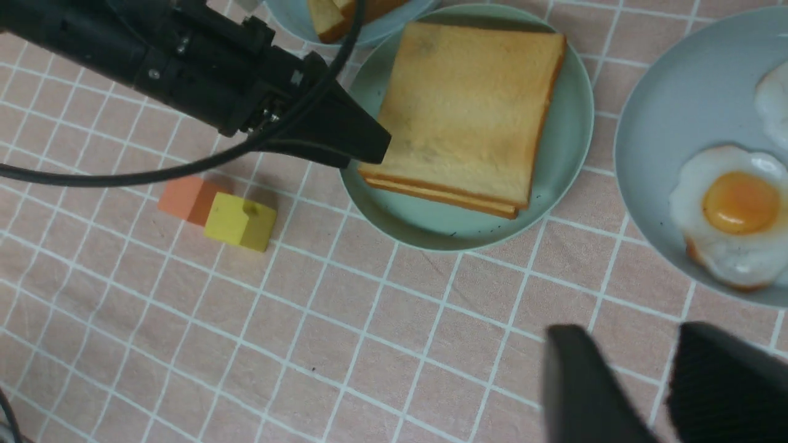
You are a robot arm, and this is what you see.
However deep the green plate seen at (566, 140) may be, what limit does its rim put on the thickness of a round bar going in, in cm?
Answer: 17.0
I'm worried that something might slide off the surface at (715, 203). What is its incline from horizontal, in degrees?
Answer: 18
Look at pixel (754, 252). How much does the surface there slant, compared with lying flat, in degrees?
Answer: 9
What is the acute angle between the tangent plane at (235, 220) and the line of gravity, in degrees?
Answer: 87
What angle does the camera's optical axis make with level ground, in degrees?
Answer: 65
